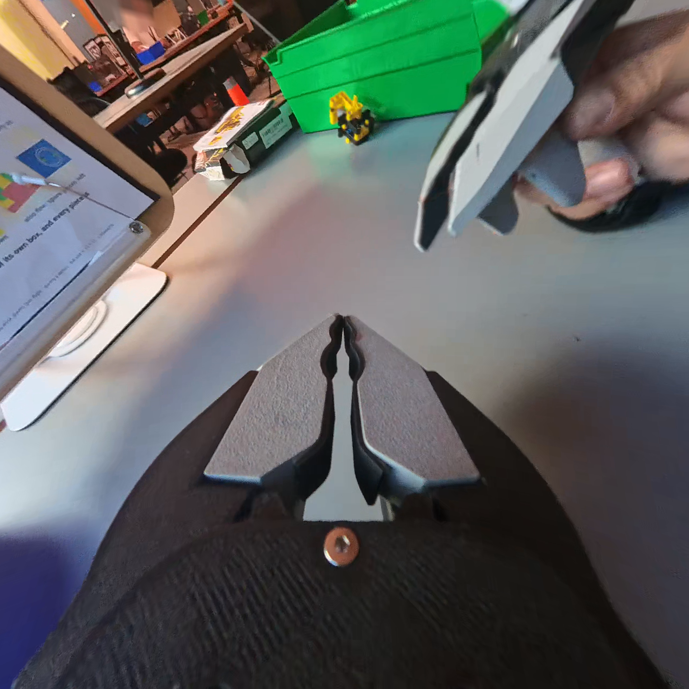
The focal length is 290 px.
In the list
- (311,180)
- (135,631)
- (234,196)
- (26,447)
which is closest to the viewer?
(135,631)

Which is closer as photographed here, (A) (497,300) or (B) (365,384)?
(B) (365,384)

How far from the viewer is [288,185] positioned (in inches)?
15.54

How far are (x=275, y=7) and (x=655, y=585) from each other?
13.304ft

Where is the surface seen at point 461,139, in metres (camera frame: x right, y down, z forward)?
(0.059, -0.103, 0.145)

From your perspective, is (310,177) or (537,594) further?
(310,177)

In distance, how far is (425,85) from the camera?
1.088 ft

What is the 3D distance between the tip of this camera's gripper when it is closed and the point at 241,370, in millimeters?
125

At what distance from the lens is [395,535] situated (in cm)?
5.1

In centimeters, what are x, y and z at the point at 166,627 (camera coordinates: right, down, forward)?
(-2.5, 4.0, 4.1)

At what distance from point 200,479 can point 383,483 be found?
4.2 centimetres

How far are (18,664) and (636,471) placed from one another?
1.134ft

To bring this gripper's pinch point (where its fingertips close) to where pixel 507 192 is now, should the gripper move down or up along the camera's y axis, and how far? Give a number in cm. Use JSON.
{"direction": "up", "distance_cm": 7.1}

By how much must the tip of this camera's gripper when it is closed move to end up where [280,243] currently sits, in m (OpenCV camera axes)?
(-0.071, -0.097, 0.169)

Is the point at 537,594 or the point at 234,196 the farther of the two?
the point at 234,196

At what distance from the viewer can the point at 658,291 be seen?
15.8 centimetres

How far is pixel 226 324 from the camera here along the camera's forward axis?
0.28m

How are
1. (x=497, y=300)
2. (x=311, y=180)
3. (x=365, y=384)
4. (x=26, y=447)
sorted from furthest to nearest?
(x=311, y=180) > (x=26, y=447) > (x=497, y=300) > (x=365, y=384)

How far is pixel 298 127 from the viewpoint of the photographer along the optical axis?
506 mm

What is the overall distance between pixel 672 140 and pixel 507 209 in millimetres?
77

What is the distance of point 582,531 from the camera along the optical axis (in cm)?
11.9

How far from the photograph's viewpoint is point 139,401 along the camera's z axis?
10.23 inches

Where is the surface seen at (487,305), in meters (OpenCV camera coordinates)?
(0.094, -0.026, 0.191)

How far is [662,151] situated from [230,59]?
7.484 feet

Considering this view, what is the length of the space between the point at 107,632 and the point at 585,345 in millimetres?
205

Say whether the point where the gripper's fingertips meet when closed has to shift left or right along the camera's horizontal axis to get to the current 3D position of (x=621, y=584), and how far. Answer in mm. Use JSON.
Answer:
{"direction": "right", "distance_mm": 104}

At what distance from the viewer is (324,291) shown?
0.834ft
